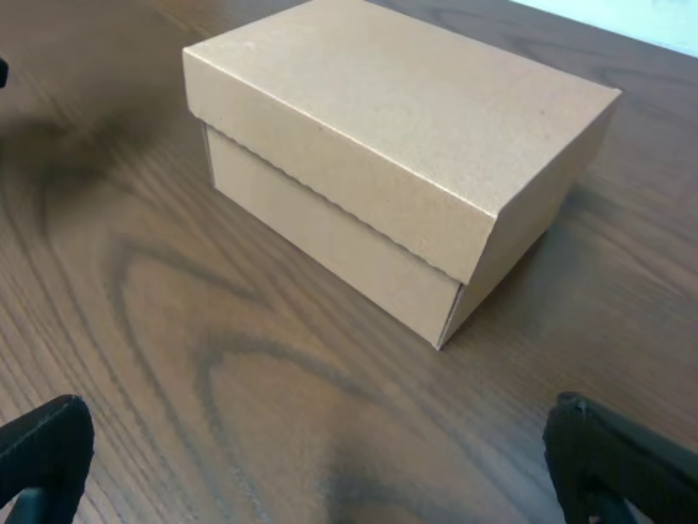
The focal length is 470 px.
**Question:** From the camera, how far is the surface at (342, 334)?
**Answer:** About 26.1 centimeters

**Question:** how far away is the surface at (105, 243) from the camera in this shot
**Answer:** About 29.3 centimeters

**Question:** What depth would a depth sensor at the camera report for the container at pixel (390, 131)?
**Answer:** About 21.2 centimeters

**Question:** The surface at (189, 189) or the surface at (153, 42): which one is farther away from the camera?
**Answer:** The surface at (153, 42)

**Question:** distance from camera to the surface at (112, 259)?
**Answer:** About 28.4 centimeters

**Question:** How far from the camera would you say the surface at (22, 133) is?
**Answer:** About 36.6 centimeters

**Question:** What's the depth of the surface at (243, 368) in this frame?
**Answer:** About 24.2 centimeters

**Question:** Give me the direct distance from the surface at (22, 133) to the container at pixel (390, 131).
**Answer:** About 32.9 centimeters

